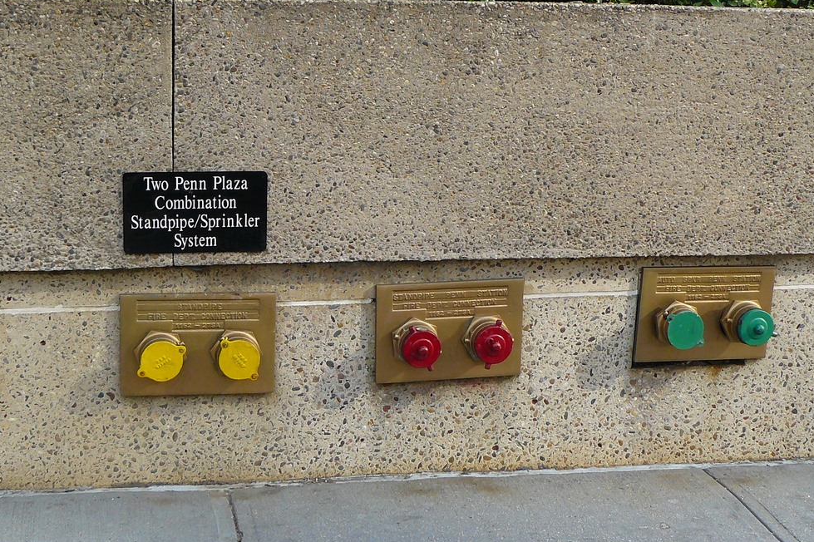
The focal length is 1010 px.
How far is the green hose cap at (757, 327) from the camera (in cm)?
345.3
